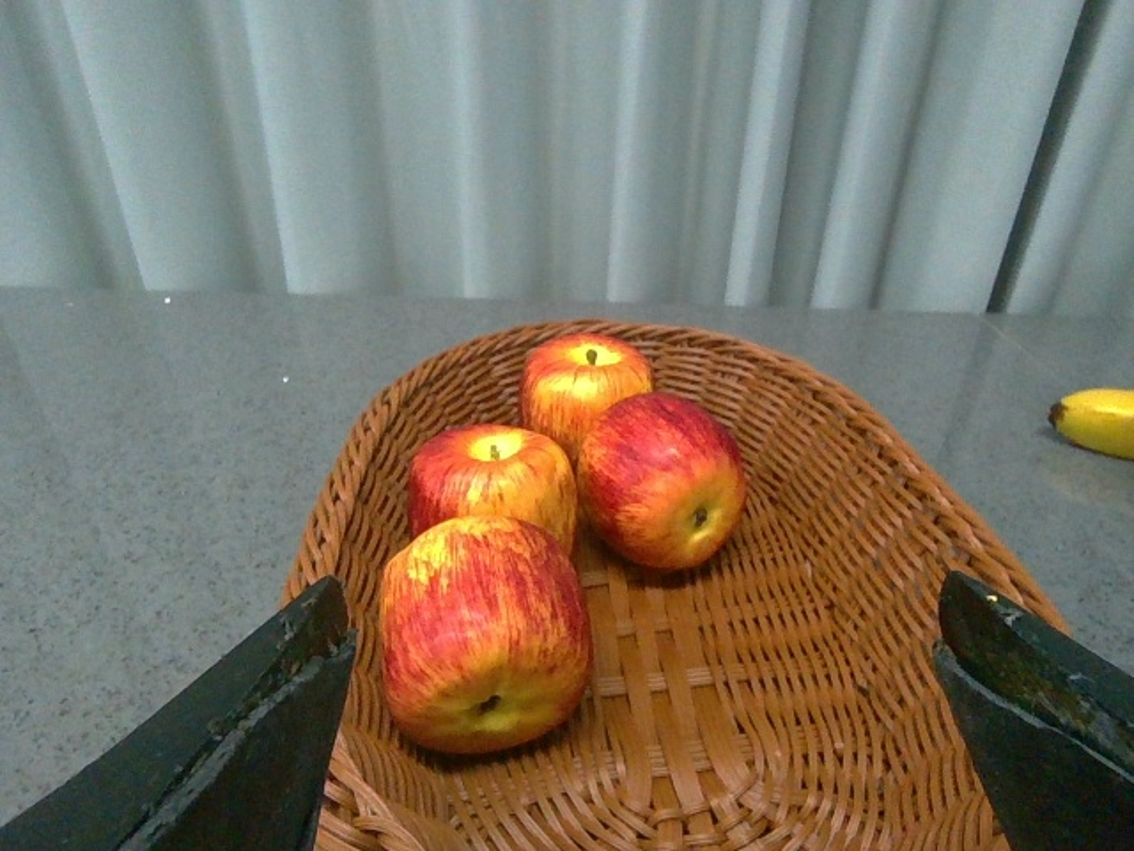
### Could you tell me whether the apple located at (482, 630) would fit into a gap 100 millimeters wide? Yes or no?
Yes.

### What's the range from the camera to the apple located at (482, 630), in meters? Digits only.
0.20

